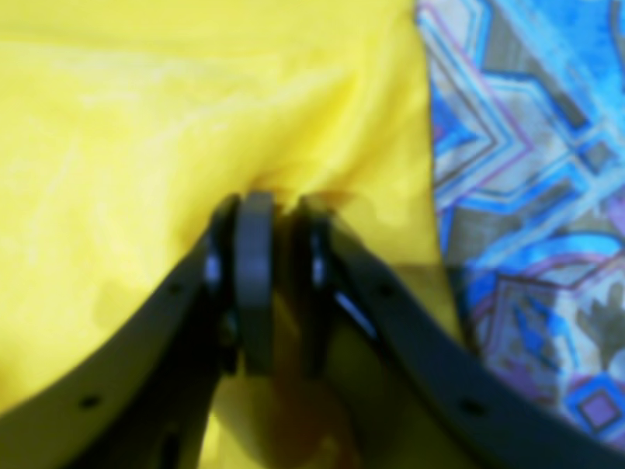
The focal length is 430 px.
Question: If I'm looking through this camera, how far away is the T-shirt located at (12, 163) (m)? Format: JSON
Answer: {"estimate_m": 0.122}

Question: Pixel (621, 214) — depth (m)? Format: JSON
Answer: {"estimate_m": 0.118}

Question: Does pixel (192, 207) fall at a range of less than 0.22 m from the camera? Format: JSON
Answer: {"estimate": true}

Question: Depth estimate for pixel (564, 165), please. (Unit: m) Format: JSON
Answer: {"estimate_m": 0.120}

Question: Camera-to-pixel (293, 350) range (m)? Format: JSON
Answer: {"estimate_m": 0.108}

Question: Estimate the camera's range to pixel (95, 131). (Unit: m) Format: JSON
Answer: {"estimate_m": 0.122}

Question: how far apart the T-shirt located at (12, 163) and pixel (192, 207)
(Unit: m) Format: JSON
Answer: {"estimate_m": 0.057}

